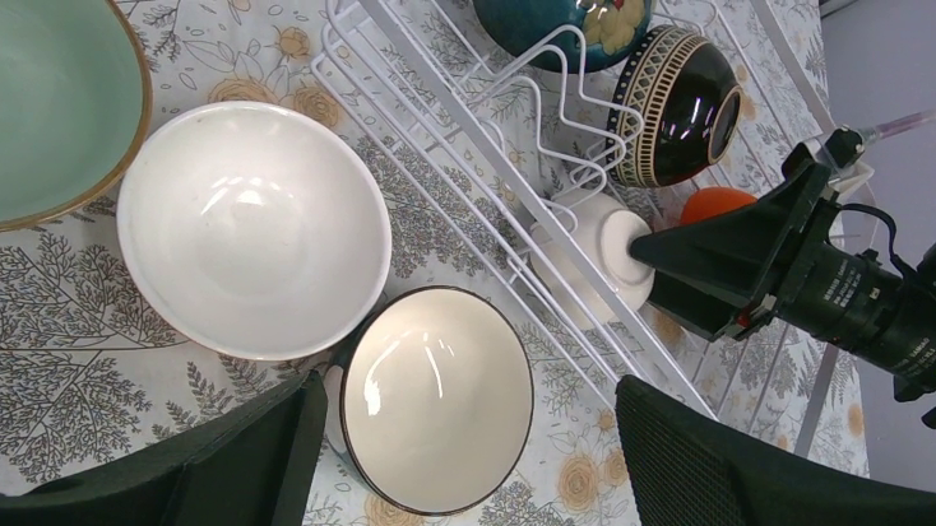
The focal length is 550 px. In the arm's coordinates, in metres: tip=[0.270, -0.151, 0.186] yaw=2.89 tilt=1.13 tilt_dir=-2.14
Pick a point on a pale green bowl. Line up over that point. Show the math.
Pale green bowl: at (21, 110)
Going straight down, the gripper lands at: (284, 389)
Offset right in the image ~ -0.124 m
Offset up in the image ~ 0.121 m
Image right, in the arm's axes = (cos(yaw), sin(yaw)) = (cos(2.89), sin(2.89)) = (-0.969, 0.249)
Image up, in the arm's axes = (-sin(yaw), cos(yaw)) = (-0.249, -0.969)
Move = offset right * image right + offset up * image up = -0.124 * (-0.969, 0.249) + 0.121 * (-0.249, -0.969) = (0.090, -0.148) m
Target = tip + move = (0.270, -0.151) + (0.090, -0.148) = (0.360, -0.299) m
Length of the move = sqrt(0.090**2 + (-0.148)**2) = 0.173 m
Lined up to begin with (within 0.02 m)? 0.173 >= 0.02, so no
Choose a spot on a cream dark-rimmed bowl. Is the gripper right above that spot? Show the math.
Cream dark-rimmed bowl: at (439, 396)
Going straight down, the gripper lands at: (284, 389)
Offset right in the image ~ 0.095 m
Offset up in the image ~ -0.003 m
Image right, in the arm's axes = (cos(yaw), sin(yaw)) = (cos(2.89), sin(2.89)) = (-0.969, 0.249)
Image up, in the arm's axes = (-sin(yaw), cos(yaw)) = (-0.249, -0.969)
Move = offset right * image right + offset up * image up = 0.095 * (-0.969, 0.249) + (-0.003) * (-0.249, -0.969) = (-0.091, 0.027) m
Target = tip + move = (0.270, -0.151) + (-0.091, 0.027) = (0.179, -0.124) m
Length of the move = sqrt((-0.091)**2 + 0.027**2) = 0.095 m
Lined up (within 0.02 m)? 0.095 >= 0.02, so no
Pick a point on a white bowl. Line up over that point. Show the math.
White bowl: at (254, 227)
Going straight down, the gripper lands at: (284, 389)
Offset right in the image ~ -0.024 m
Offset up in the image ~ 0.083 m
Image right, in the arm's axes = (cos(yaw), sin(yaw)) = (cos(2.89), sin(2.89)) = (-0.969, 0.249)
Image up, in the arm's axes = (-sin(yaw), cos(yaw)) = (-0.249, -0.969)
Move = offset right * image right + offset up * image up = -0.024 * (-0.969, 0.249) + 0.083 * (-0.249, -0.969) = (0.003, -0.086) m
Target = tip + move = (0.270, -0.151) + (0.003, -0.086) = (0.273, -0.237) m
Length of the move = sqrt(0.003**2 + (-0.086)**2) = 0.086 m
Lined up to begin with (within 0.02 m)? 0.086 >= 0.02, so no
